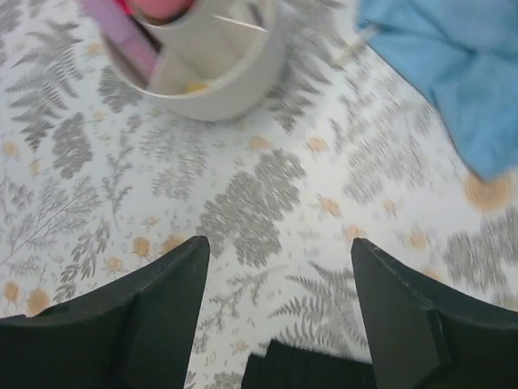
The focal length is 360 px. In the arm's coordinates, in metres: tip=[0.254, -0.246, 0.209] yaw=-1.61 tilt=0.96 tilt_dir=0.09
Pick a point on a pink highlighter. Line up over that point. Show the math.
Pink highlighter: pixel (118, 26)
Spot straight below the gripper: (320, 234)
Offset right in the image ≈ -0.149 m
Offset up in the image ≈ 0.164 m
Image right, in the arm's axes = (cos(yaw), sin(yaw)) = (cos(-1.61), sin(-1.61)) = (-0.039, -0.999)
Image up, in the arm's axes = (-sin(yaw), cos(yaw)) = (0.999, -0.039)
Move = offset right * image right + offset up * image up = -0.149 * (-0.039, -0.999) + 0.164 * (0.999, -0.039) = (0.170, 0.142) m
New position = tip + move = (0.254, -0.246) + (0.170, 0.142) = (0.424, -0.104) m
Distance to move = sqrt(0.170^2 + 0.142^2) = 0.222 m
Lined up before moving (within 0.02 m)? 0.222 >= 0.02, so no
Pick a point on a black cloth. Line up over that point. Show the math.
Black cloth: pixel (292, 382)
Spot straight below the gripper: (320, 234)
Offset right in the image ≈ -0.024 m
Offset up in the image ≈ -0.134 m
Image right, in the arm's axes = (cos(yaw), sin(yaw)) = (cos(-1.61), sin(-1.61)) = (-0.039, -0.999)
Image up, in the arm's axes = (-sin(yaw), cos(yaw)) = (0.999, -0.039)
Move = offset right * image right + offset up * image up = -0.024 * (-0.039, -0.999) + (-0.134) * (0.999, -0.039) = (-0.133, 0.029) m
New position = tip + move = (0.254, -0.246) + (-0.133, 0.029) = (0.121, -0.217) m
Distance to move = sqrt((-0.133)^2 + 0.029^2) = 0.136 m
Lined up before moving (within 0.02 m)? 0.136 >= 0.02, so no
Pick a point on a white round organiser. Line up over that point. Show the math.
White round organiser: pixel (240, 69)
Spot straight below the gripper: (320, 234)
Offset right in the image ≈ -0.052 m
Offset up in the image ≈ 0.126 m
Image right, in the arm's axes = (cos(yaw), sin(yaw)) = (cos(-1.61), sin(-1.61)) = (-0.039, -0.999)
Image up, in the arm's axes = (-sin(yaw), cos(yaw)) = (0.999, -0.039)
Move = offset right * image right + offset up * image up = -0.052 * (-0.039, -0.999) + 0.126 * (0.999, -0.039) = (0.128, 0.047) m
New position = tip + move = (0.254, -0.246) + (0.128, 0.047) = (0.382, -0.199) m
Distance to move = sqrt(0.128^2 + 0.047^2) = 0.136 m
Lined up before moving (within 0.02 m)? 0.136 >= 0.02, so no
